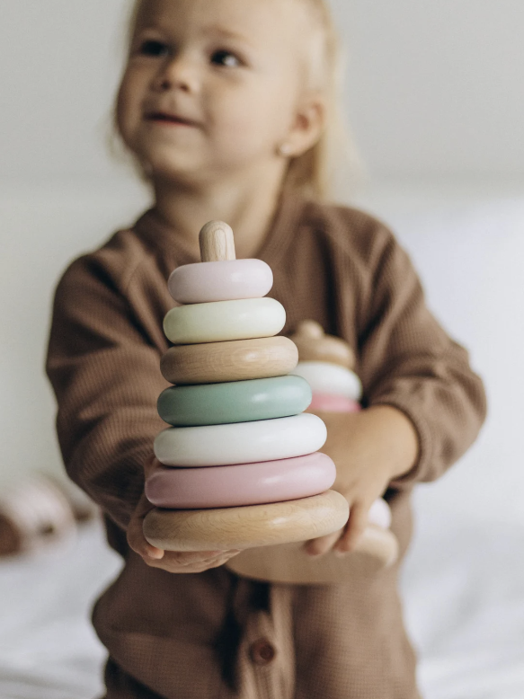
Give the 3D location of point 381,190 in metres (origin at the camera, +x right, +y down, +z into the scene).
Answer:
(0.23, -0.31, 2.14)

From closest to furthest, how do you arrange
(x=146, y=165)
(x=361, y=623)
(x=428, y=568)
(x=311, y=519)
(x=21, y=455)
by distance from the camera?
(x=311, y=519), (x=361, y=623), (x=146, y=165), (x=428, y=568), (x=21, y=455)

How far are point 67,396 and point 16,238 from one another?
1385 millimetres

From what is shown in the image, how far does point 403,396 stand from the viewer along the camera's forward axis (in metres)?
0.86

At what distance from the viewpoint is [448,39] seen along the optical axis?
2225mm

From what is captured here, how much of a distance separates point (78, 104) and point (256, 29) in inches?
58.9

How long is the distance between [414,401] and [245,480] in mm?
278

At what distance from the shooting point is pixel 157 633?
34.6 inches

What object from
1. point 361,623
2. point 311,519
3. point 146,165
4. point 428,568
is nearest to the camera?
point 311,519

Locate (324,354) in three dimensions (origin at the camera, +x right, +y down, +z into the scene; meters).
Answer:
(0.05, 0.00, 0.87)

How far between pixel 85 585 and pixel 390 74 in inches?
48.8

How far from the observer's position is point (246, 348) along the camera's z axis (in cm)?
64

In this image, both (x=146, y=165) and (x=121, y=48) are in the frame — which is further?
(x=121, y=48)

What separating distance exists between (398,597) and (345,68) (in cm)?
150

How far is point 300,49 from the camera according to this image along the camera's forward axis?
1023 millimetres

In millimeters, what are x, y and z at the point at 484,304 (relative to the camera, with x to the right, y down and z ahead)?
(370, -76, 1823)

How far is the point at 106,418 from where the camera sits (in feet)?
2.63

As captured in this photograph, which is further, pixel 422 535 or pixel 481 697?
pixel 422 535

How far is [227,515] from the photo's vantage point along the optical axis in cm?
60

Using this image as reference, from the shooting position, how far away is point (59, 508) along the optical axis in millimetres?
1815

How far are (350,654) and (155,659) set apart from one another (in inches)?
6.1

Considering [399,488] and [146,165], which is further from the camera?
[146,165]

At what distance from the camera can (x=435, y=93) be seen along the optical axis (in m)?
2.24
